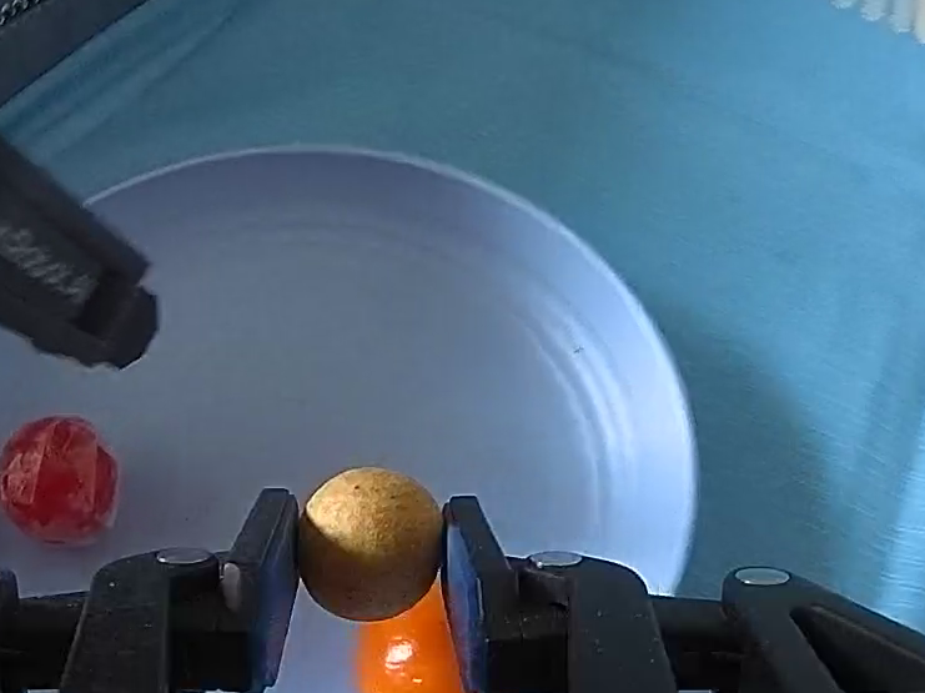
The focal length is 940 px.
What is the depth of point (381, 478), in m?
0.131
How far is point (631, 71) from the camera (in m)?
0.356
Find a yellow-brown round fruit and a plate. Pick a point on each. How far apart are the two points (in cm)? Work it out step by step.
Yellow-brown round fruit: pixel (368, 540), depth ≈ 12.4 cm
Plate: pixel (348, 309), depth ≈ 26.8 cm
Offset in the image plane ≈ 3.0 cm
Depth offset = 26.8 - 12.4 = 14.4 cm
Distance = √(offset in the image plane² + depth offset²) = √(3.0² + 14.4²) = 14.7 cm
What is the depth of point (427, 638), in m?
0.178
